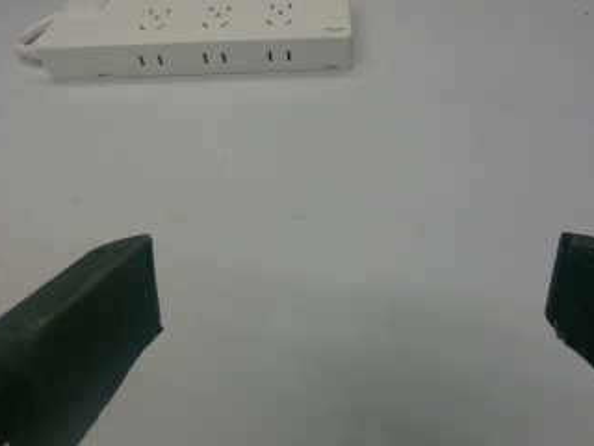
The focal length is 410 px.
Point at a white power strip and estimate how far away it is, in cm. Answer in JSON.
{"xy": [110, 38], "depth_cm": 27.0}
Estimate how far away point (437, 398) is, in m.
0.146
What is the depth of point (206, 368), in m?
0.155
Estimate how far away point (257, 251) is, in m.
0.188
